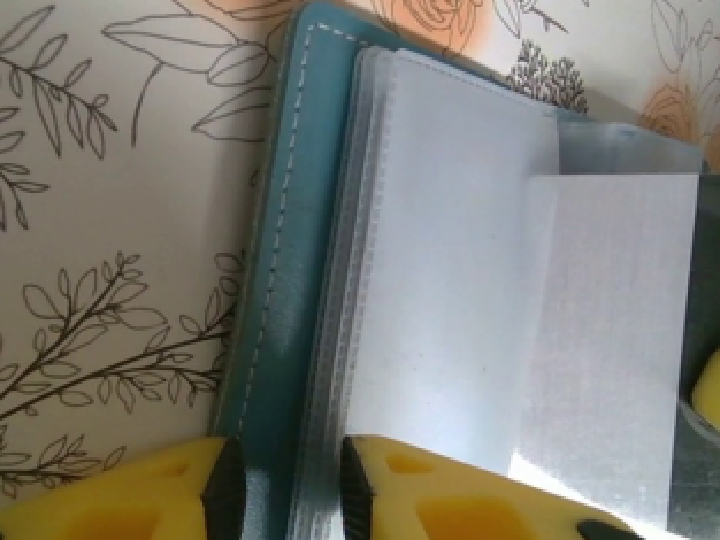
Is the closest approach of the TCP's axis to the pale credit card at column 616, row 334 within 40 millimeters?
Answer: No
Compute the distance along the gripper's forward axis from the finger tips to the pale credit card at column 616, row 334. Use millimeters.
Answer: About 30 millimeters
